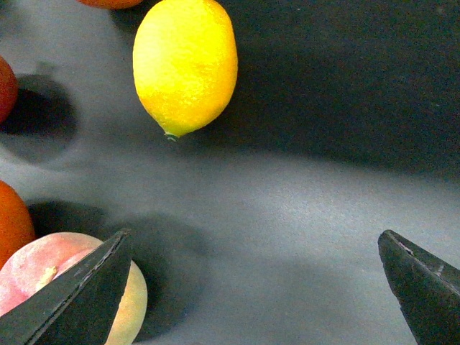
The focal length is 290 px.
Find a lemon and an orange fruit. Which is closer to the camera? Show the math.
Lemon: pixel (185, 65), depth ≈ 15.5 cm
Orange fruit: pixel (11, 223), depth ≈ 18.0 cm
Comparison: 15.5 < 18.0
Answer: lemon
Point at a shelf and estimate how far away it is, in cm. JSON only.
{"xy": [323, 180], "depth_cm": 19.4}
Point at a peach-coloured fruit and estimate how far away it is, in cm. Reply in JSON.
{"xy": [43, 273], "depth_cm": 14.5}
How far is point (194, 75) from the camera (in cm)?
15.7
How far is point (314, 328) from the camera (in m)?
0.177
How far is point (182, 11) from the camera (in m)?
0.155
